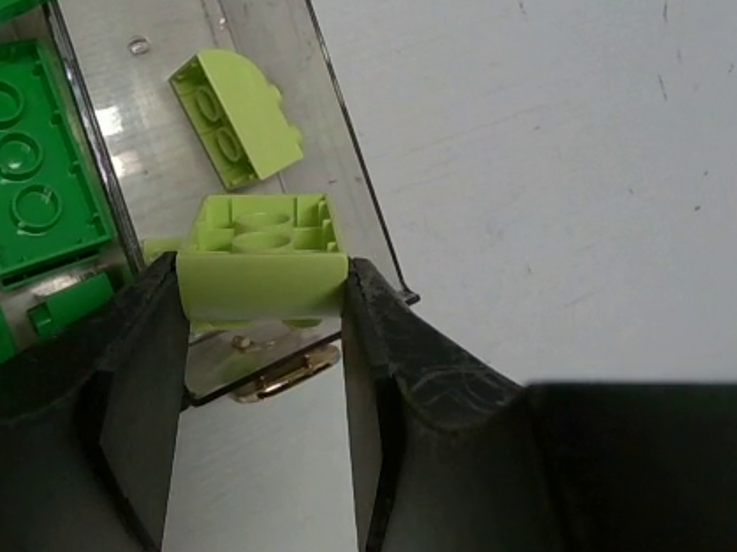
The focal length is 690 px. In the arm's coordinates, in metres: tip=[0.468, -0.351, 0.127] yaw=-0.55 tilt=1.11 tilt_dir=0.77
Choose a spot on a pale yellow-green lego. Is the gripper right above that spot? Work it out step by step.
Pale yellow-green lego: at (264, 254)
Where the gripper would land: (266, 272)
Gap right in the image ~ -0.008 m
Gap up in the image ~ 0.002 m
Image right, in the arm's axes = (cos(yaw), sin(yaw)) = (cos(-0.55), sin(-0.55)) = (0.853, -0.523)
Image up, in the arm's axes = (-sin(yaw), cos(yaw)) = (0.523, 0.853)
Move = gap right * image right + gap up * image up = -0.008 * (0.853, -0.523) + 0.002 * (0.523, 0.853) = (-0.006, 0.006) m
New position = tip + move = (0.468, -0.351) + (-0.006, 0.006) = (0.462, -0.345) m
Length of the move = sqrt((-0.006)**2 + 0.006**2) = 0.008 m
Lined up (within 0.02 m)? 0.008 < 0.02, so yes
